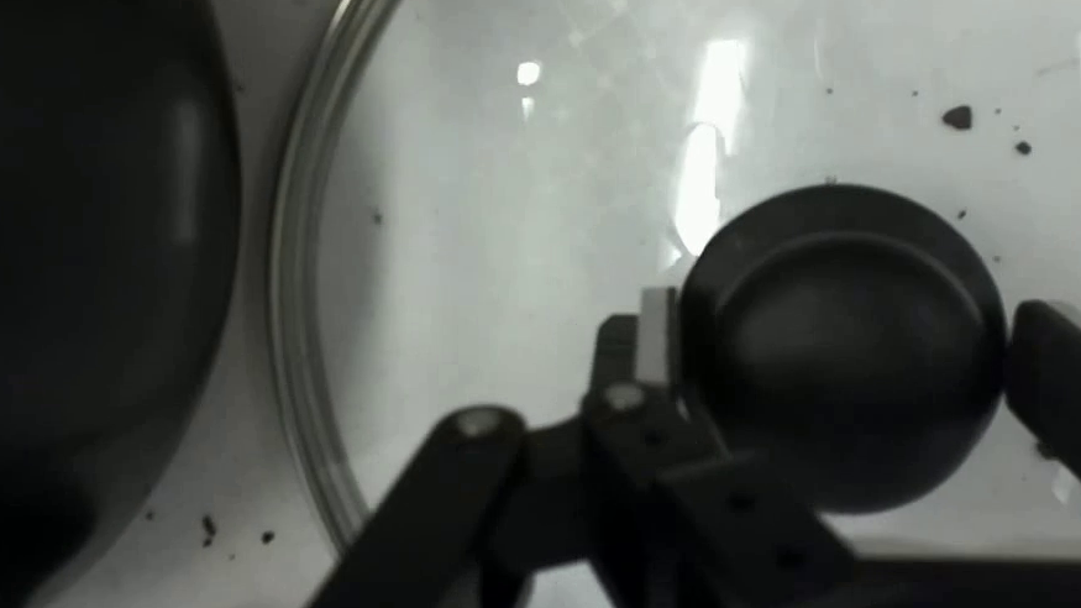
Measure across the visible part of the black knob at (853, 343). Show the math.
Real size ≈ 5.7 cm
Opposite edges: (713, 239), (979, 438)
Size in pixels = √((979 - 713)² + (438 - 239)²) = 332 px
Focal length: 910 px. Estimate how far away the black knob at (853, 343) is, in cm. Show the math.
Distance from the camera = focal length · real size / size in pixels = 910 · 5.7 / 332 = 15.6 cm
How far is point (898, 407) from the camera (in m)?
0.149
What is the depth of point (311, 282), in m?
0.215
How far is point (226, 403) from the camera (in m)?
0.221
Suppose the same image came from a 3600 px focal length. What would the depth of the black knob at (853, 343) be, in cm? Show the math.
Distance from the camera = focal length · real size / size in pixels = 3600 · 5.7 / 332 = 61.8 cm
